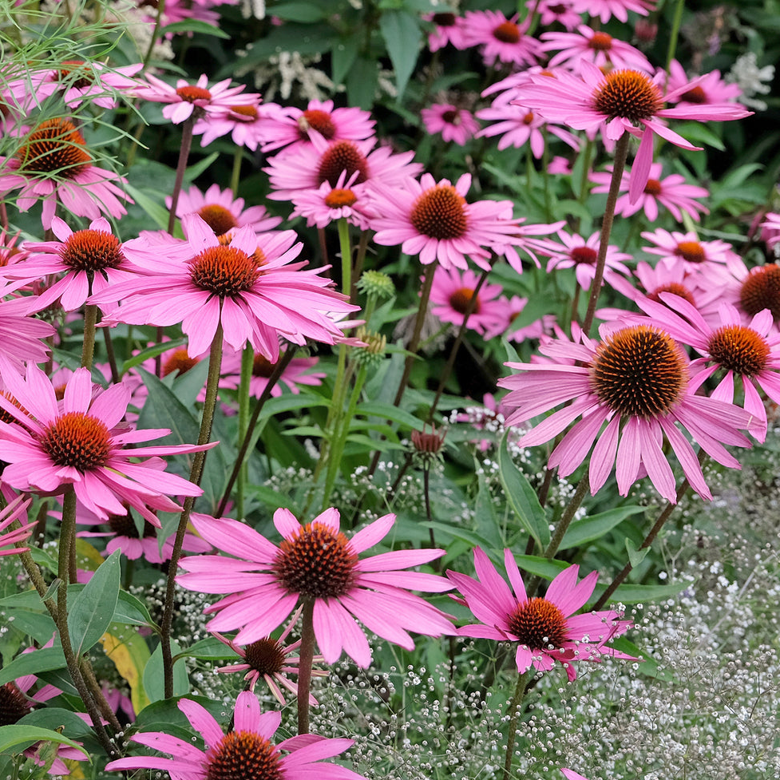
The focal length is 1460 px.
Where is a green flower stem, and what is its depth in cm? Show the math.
Pixel: (187, 508)
Opposite edges: (167, 698), (219, 322)
Size in pixels = √((219 − 167)² + (698 − 322)²) = 380 px
Actual size ≈ 14.4 cm
Distance from the camera = focal length × actual size ÷ size in pixels = 1460 × 14.4 ÷ 380 = 55.3 cm
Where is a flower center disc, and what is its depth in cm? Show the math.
Pixel: (639, 372)
Opposite edges: (593, 361), (686, 383)
Size in pixels = √((686 − 593)² + (383 − 361)²) = 96 px
Actual size ≈ 3.9 cm
Distance from the camera = focal length × actual size ÷ size in pixels = 1460 × 3.9 ÷ 96 = 59.3 cm
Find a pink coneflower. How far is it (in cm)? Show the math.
Pixel: (316, 581)
Opposite edges: (182, 560), (453, 626)
Size in pixels = √((453 − 182)² + (626 − 560)²) = 279 px
Actual size ≈ 9.5 cm
Distance from the camera = focal length × actual size ÷ size in pixels = 1460 × 9.5 ÷ 279 = 49.7 cm
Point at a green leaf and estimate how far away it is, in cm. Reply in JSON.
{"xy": [5, 743], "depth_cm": 48.6}
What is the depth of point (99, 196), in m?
0.700
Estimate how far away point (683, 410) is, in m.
0.596
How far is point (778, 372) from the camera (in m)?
0.661
